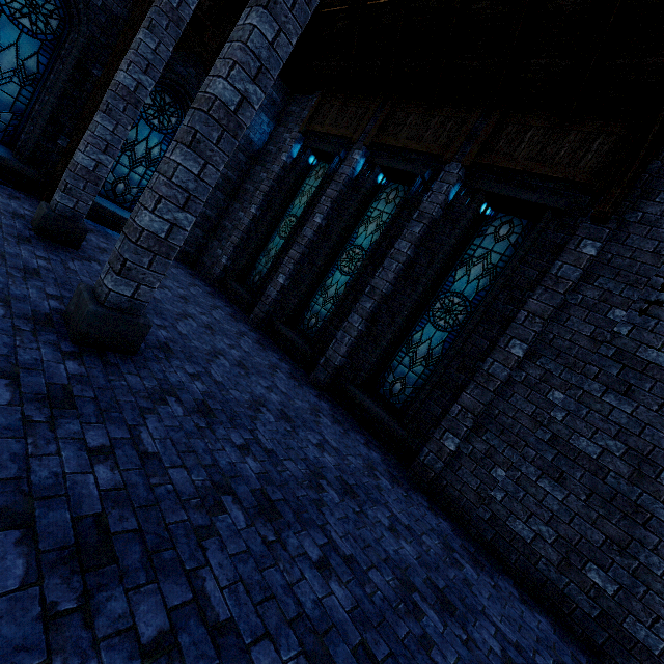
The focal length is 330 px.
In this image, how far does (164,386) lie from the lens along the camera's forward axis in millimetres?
4078

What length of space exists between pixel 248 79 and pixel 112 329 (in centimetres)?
324

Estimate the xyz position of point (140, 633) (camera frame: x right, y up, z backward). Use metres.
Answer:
(-1.03, -1.62, -1.79)

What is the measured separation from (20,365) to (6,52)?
922 centimetres

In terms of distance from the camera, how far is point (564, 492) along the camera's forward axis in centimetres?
478

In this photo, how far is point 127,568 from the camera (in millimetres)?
2033

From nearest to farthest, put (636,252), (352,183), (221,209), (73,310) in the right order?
(73,310) < (636,252) < (352,183) < (221,209)

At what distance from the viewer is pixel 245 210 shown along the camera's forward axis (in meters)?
11.4

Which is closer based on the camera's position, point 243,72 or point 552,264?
point 243,72

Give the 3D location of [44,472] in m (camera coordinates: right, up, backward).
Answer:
(-1.97, -0.96, -2.27)

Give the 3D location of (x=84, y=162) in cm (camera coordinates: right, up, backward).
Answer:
(-458, 314, -614)

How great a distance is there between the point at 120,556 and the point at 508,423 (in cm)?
534

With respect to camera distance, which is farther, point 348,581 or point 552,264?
point 552,264

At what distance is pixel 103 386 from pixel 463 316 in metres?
6.04

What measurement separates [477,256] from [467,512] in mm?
4773

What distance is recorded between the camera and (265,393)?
18.6ft

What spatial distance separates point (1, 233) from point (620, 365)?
9.71 m

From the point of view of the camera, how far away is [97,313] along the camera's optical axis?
375 cm

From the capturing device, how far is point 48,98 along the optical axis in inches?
310

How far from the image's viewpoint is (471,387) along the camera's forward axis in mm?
5781

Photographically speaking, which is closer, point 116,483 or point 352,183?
point 116,483

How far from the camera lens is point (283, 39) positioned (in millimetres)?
3701

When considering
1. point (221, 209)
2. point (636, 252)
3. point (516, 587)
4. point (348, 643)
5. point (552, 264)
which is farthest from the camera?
point (221, 209)
